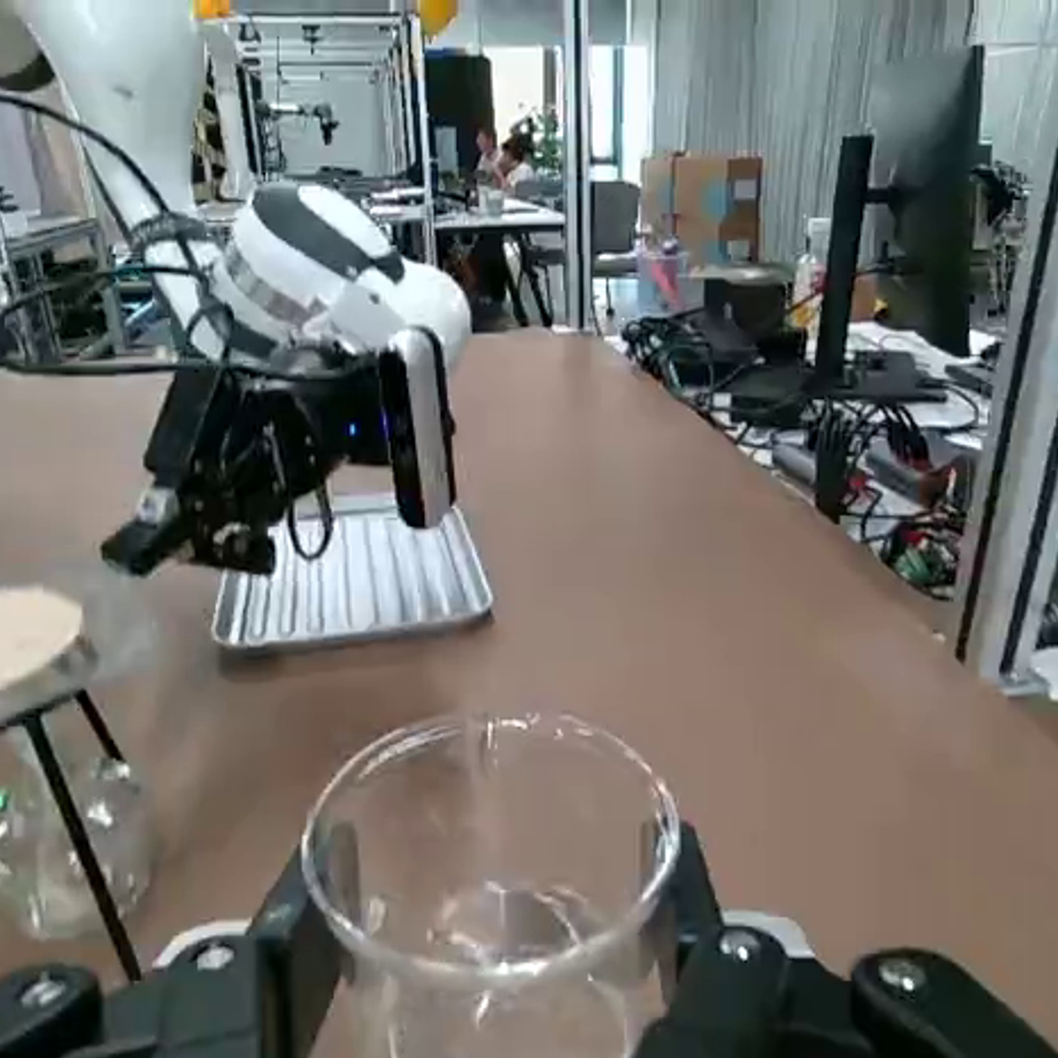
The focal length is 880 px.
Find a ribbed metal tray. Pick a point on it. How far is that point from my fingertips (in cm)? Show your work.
Where the fingertips would meet: at (506, 856), depth ≈ 15.6 cm
Ribbed metal tray: at (393, 580), depth ≈ 69.3 cm
Forward = object depth - fingertip depth = 69.3 - 15.6 = 53.7 cm
Right of the fingertips ≈ -11.8 cm
Down from the fingertips ≈ -3.0 cm
Total distance = √(forward² + right² + down²) = √(53.7² + (-11.8)² + (-3.0)²) = 55.1 cm
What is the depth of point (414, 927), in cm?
17.7
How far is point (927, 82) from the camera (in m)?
1.003
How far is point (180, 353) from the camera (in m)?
0.531
